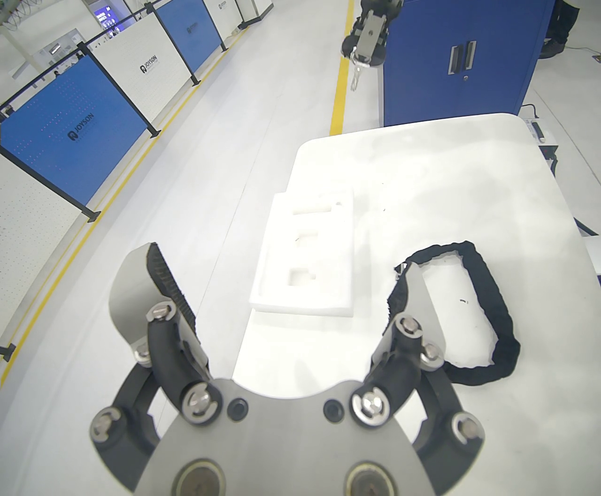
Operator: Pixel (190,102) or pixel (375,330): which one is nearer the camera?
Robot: pixel (375,330)
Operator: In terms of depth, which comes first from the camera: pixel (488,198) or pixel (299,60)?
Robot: pixel (488,198)
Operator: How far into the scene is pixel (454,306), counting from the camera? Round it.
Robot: 36 centimetres
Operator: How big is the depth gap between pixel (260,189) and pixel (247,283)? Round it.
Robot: 40 centimetres
